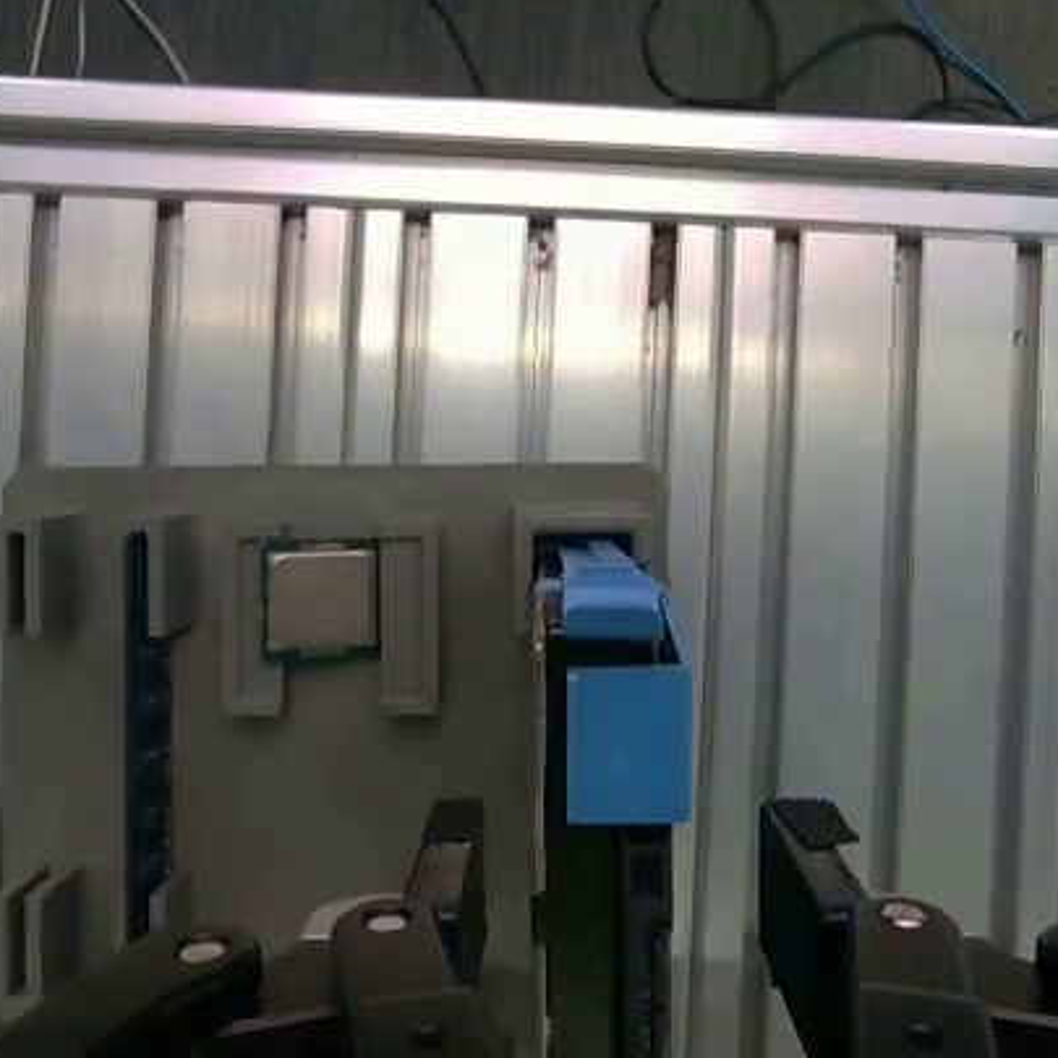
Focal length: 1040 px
The square processor chip near <322, 596> — how wide is it in reality in meters?
0.032 m.
Please compare the square processor chip near <322, 596> and the disk near <607, 706> and say which is nearer to the camera.
The disk.
